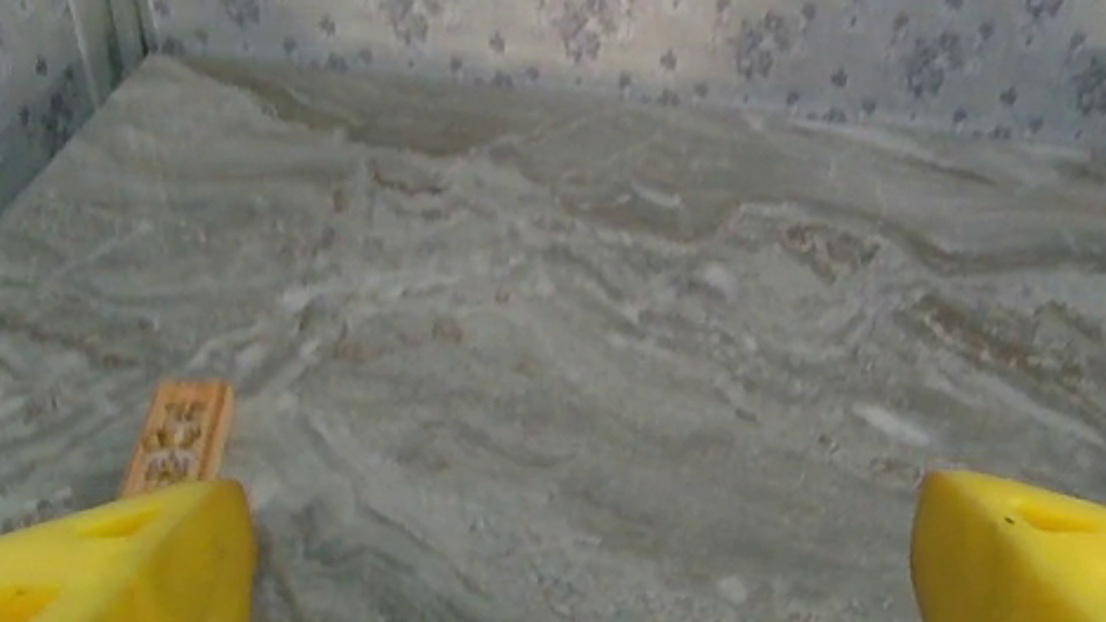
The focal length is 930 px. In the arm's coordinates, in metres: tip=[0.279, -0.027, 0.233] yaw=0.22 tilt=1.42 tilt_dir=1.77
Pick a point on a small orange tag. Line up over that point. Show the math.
Small orange tag: at (182, 434)
Spot straight below the gripper: below the image
Gap right in the image ≈ -0.131 m
Gap up in the image ≈ 0.177 m
Image right, in the arm's axes = (cos(yaw), sin(yaw)) = (cos(0.22), sin(0.22)) = (0.976, 0.218)
Image up, in the arm's axes = (-sin(yaw), cos(yaw)) = (-0.218, 0.976)
Move = gap right · image right + gap up · image up = -0.131 · (0.976, 0.218) + 0.177 · (-0.218, 0.976) = (-0.166, 0.144) m
Goal = tip + move = (0.279, -0.027) + (-0.166, 0.144) = (0.113, 0.117) m
Length of the move = √((-0.166)² + 0.144²) = 0.220 m
Already lined up (within 0.02 m)? 0.220 ≥ 0.02, so no
